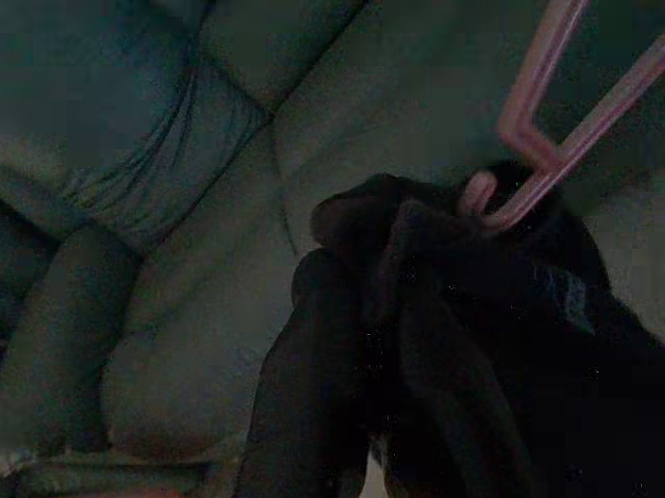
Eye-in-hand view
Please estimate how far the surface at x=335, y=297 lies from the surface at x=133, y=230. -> roughly 101.3 cm
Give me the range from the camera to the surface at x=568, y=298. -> roughly 11.6 cm
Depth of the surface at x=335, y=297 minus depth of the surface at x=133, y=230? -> roughly -89.8 cm
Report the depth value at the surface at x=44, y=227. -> roughly 99.4 cm
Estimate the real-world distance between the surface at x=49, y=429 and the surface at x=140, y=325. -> roughly 22.6 cm
